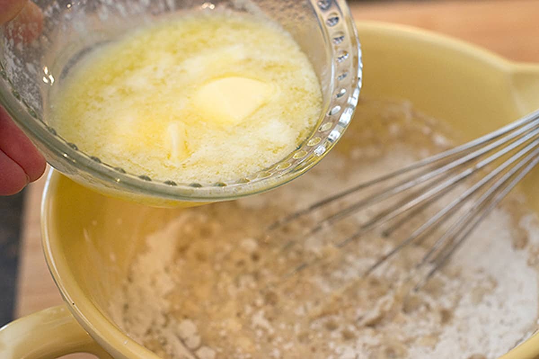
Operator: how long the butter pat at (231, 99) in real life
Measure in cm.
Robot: 2.7 cm
